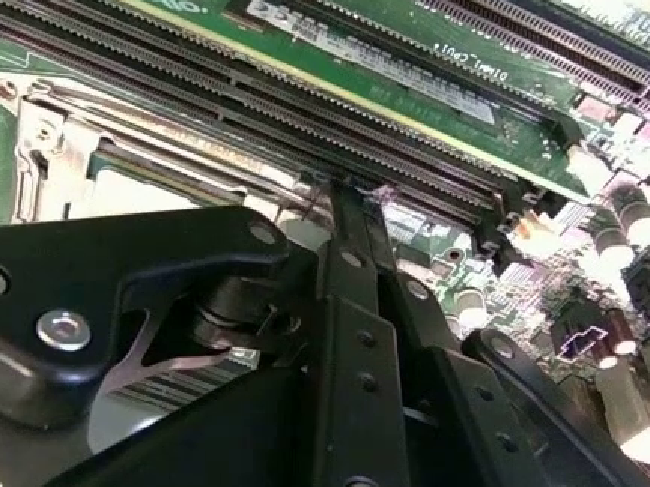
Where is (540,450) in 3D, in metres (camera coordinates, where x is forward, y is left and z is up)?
(0.101, -0.036, -0.035)

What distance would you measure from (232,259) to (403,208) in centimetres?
6.8

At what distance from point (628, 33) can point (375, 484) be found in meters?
0.11

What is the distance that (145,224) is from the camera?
0.10 meters

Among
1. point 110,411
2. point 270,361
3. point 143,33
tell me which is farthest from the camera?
point 110,411

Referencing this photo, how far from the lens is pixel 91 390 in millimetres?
70

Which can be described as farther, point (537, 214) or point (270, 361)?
point (537, 214)

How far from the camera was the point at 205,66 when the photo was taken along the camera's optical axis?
5.35 inches

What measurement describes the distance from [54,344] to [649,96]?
12.1 centimetres

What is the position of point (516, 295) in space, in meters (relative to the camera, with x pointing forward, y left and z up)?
(0.175, -0.055, -0.015)

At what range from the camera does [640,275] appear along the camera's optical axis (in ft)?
0.54

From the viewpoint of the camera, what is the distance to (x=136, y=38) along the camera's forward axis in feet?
0.44

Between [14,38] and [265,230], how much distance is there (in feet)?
0.25

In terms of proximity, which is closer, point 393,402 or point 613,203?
point 393,402

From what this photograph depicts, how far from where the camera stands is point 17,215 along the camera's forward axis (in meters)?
0.17

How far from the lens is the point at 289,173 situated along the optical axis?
0.15 m

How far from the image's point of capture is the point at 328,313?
94 millimetres

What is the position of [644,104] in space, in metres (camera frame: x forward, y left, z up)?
(0.126, -0.066, 0.029)

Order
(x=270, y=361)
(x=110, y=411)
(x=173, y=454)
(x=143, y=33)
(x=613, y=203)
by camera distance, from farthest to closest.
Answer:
1. (x=110, y=411)
2. (x=613, y=203)
3. (x=143, y=33)
4. (x=270, y=361)
5. (x=173, y=454)

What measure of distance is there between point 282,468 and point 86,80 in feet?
0.37

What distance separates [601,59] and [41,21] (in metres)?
0.12

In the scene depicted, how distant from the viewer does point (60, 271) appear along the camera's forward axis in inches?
3.10
